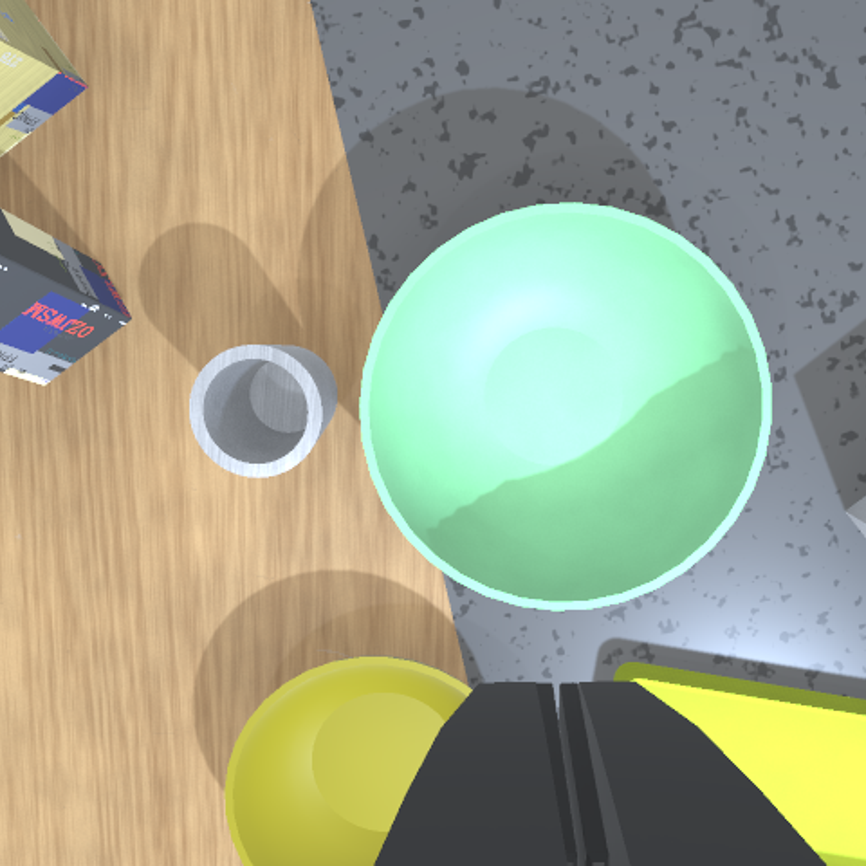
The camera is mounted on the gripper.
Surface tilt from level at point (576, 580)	73°
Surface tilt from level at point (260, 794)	57°
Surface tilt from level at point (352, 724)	0°
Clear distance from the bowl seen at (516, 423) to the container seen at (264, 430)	12 mm
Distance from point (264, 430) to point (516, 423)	94 mm
